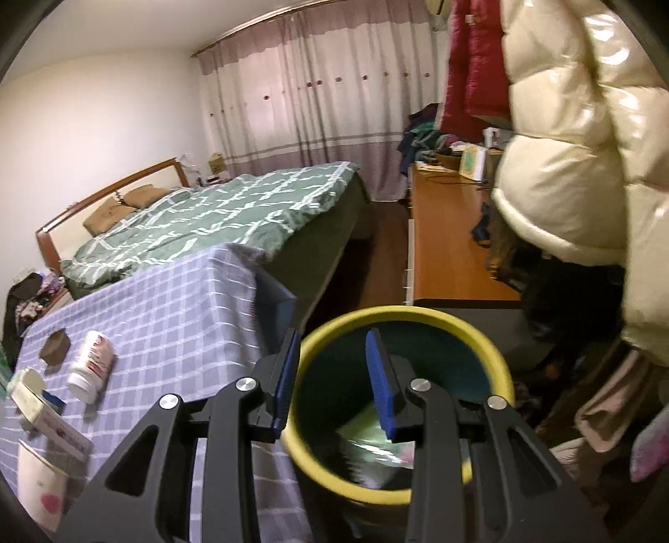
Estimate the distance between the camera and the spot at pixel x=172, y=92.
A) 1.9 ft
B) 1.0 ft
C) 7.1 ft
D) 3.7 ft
C)
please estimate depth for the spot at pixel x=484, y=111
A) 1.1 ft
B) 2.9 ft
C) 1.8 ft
A)
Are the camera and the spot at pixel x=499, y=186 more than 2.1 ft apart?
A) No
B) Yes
A)
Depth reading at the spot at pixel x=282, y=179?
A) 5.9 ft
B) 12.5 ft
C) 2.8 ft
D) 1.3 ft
A)
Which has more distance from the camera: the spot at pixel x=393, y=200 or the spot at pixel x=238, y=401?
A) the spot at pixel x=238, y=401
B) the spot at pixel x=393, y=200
B)
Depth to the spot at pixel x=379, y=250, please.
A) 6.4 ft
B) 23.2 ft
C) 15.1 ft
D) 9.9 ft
A)
